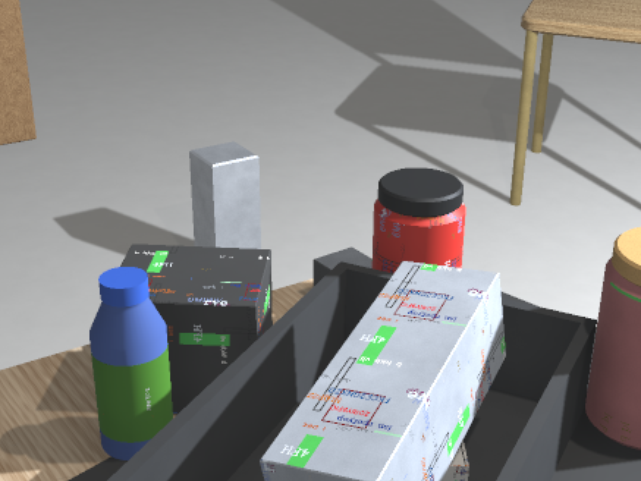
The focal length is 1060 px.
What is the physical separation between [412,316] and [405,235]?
130 millimetres

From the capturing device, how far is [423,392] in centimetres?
60.0

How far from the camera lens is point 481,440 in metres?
0.728

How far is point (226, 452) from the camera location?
682 millimetres

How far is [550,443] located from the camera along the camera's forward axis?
0.662m

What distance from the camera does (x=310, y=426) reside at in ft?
1.940

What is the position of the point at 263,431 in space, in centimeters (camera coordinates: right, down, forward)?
(-3.9, 13.0, 72.6)

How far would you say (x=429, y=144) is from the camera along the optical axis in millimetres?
2963

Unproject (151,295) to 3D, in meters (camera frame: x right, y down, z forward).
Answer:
(-0.114, 0.037, 0.731)

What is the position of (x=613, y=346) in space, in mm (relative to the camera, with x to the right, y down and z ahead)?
(197, 71, 701)

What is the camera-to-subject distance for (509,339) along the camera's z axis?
0.763m

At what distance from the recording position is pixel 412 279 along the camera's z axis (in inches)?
27.59

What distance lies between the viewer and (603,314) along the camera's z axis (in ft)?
2.327
